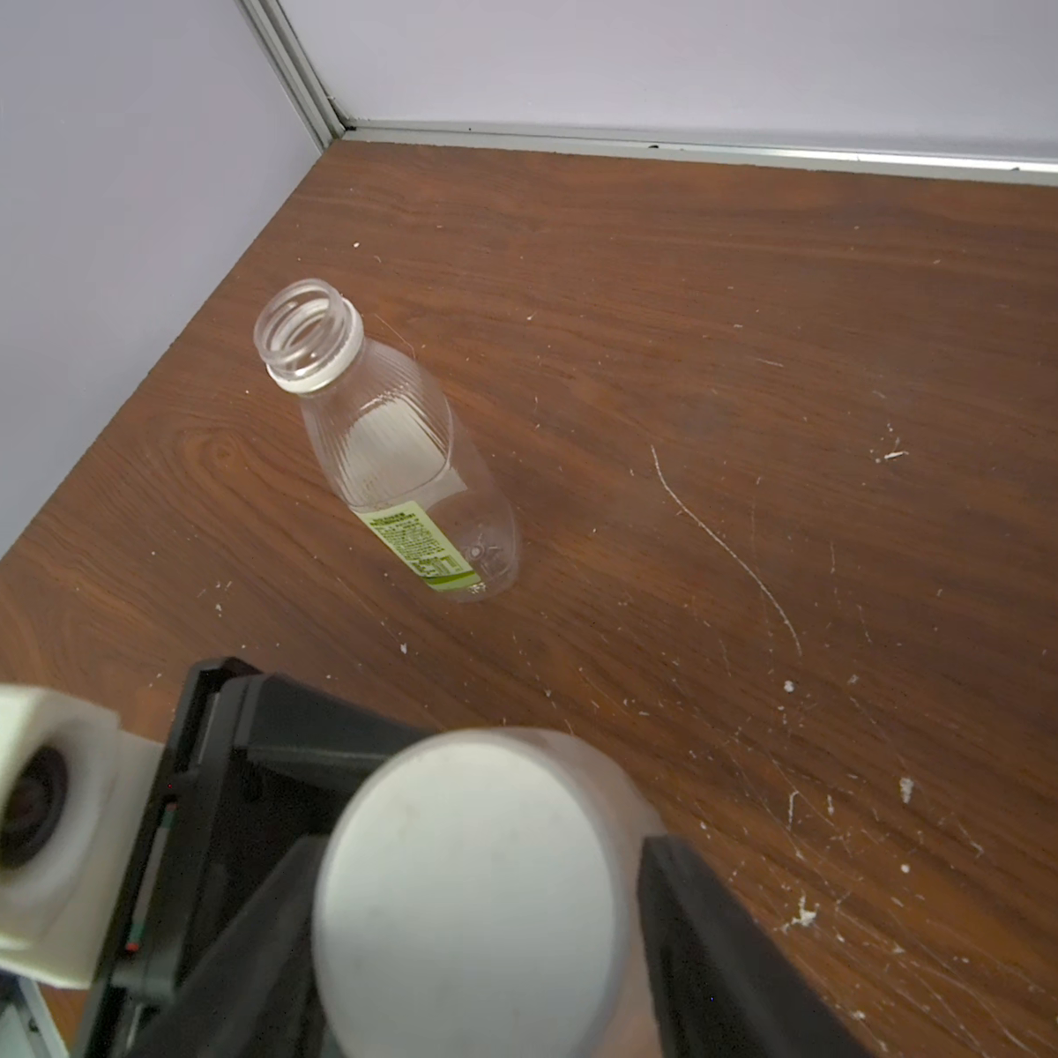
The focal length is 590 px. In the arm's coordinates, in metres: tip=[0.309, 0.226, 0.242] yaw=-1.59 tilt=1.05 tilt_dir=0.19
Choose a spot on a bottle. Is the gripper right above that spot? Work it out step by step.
Bottle: pixel (402, 465)
Going straight down, the gripper lands at: (467, 870)
Gap right in the picture ≈ -0.062 m
Gap up in the picture ≈ 0.156 m
Picture right, in the arm's axes = (cos(yaw), sin(yaw)) = (cos(-1.59), sin(-1.59)) = (-0.019, -1.000)
Picture up, in the arm's axes = (-sin(yaw), cos(yaw)) = (1.000, -0.019)
Move = gap right · picture right + gap up · picture up = -0.062 · (-0.019, -1.000) + 0.156 · (1.000, -0.019) = (0.157, 0.059) m
Goal = tip + move = (0.309, 0.226) + (0.157, 0.059) = (0.466, 0.285) m
Length of the move = √(0.157² + 0.059²) = 0.168 m
Lined up (within 0.02 m)? 0.168 ≥ 0.02, so no
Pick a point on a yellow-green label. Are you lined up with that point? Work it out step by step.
Yellow-green label: pixel (402, 523)
Going straight down, the gripper lands at: (467, 870)
Gap right in the picture ≈ -0.075 m
Gap up in the picture ≈ 0.148 m
Picture right, in the arm's axes = (cos(yaw), sin(yaw)) = (cos(-1.59), sin(-1.59)) = (-0.019, -1.000)
Picture up, in the arm's axes = (-sin(yaw), cos(yaw)) = (1.000, -0.019)
Move = gap right · picture right + gap up · picture up = -0.075 · (-0.019, -1.000) + 0.148 · (1.000, -0.019) = (0.149, 0.072) m
Goal = tip + move = (0.309, 0.226) + (0.149, 0.072) = (0.458, 0.298) m
Length of the move = √(0.149² + 0.072²) = 0.165 m
Lined up (within 0.02 m)? 0.165 ≥ 0.02, so no
